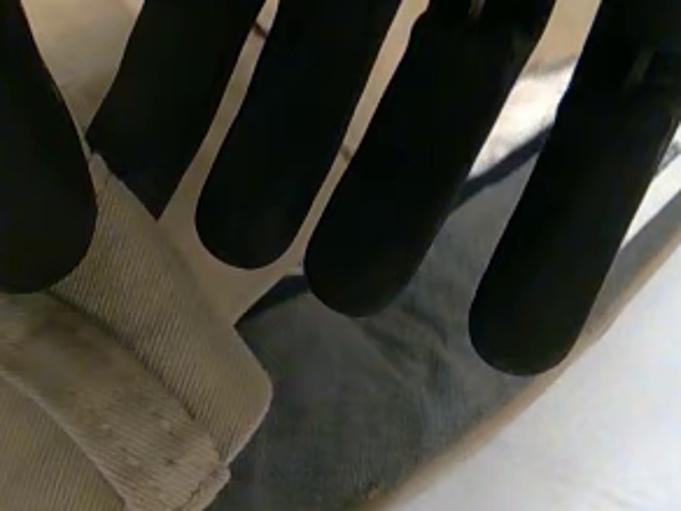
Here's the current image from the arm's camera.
Taking 9 inches as the threshold, is point 360,241 beyond it from the camera? Answer: No.
If I drew a straight line from point 574,400 to point 637,430, how long would it be? Give it in inches. Answer: Around 0.7 inches.
From where this photo was taken, how far away is point 360,211? Give it in inches. Answer: It's about 5.3 inches away.
distance from camera to point 295,138? Give it in inches. Answer: Approximately 5.5 inches.
